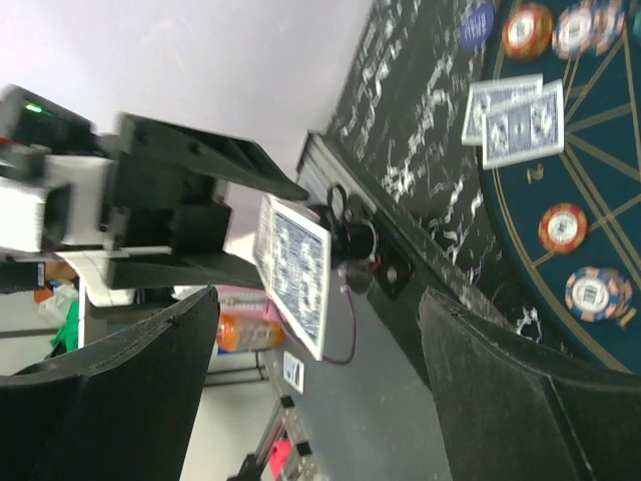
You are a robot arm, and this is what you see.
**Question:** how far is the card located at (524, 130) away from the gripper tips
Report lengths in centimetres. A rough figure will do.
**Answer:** 35

